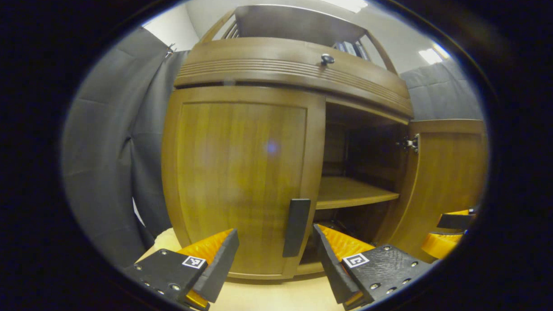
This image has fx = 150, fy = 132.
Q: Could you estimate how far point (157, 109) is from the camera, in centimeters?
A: ~59.8 centimeters.
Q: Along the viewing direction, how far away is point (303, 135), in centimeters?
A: ~23.0 centimeters.
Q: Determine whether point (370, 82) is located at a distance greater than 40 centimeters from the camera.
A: No.
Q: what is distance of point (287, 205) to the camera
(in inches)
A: ~9.4 inches.
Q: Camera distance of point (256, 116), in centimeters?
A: ~21.7 centimeters.
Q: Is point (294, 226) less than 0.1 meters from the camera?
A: No.
